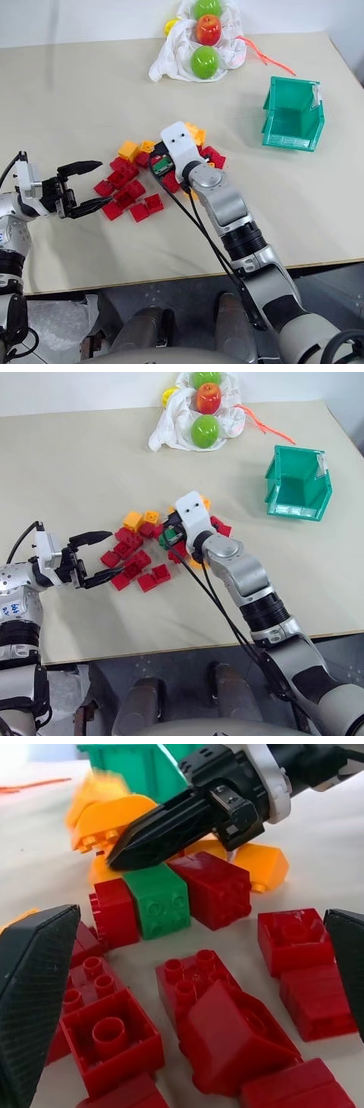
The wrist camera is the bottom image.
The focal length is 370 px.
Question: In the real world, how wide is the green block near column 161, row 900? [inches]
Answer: Best guess: 1.2 in.

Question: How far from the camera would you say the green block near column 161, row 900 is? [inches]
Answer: 8.0 in.

